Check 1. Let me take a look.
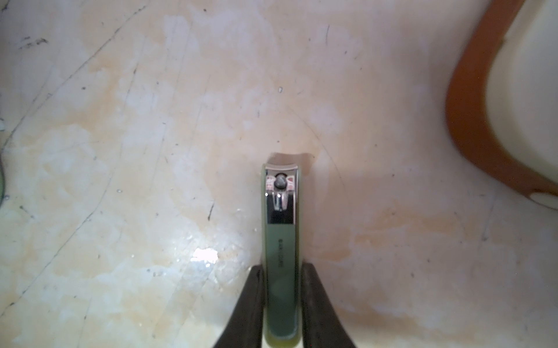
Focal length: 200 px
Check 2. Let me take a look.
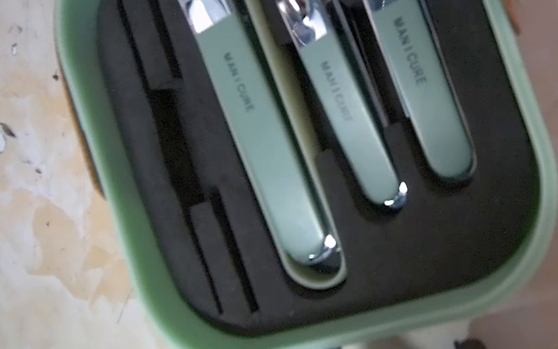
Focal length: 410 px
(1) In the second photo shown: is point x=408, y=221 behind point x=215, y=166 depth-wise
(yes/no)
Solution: no
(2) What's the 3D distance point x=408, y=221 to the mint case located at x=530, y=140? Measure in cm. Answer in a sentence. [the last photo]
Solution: The 3D distance between point x=408, y=221 and the mint case located at x=530, y=140 comes to 3.1 cm.
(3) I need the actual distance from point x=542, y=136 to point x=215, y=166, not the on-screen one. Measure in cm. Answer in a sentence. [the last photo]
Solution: A string stretched from point x=542, y=136 to point x=215, y=166 would measure 7.8 cm.
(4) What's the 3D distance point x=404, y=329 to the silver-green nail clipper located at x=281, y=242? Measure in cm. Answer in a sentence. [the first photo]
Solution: The distance from point x=404, y=329 to the silver-green nail clipper located at x=281, y=242 is 7.6 cm.
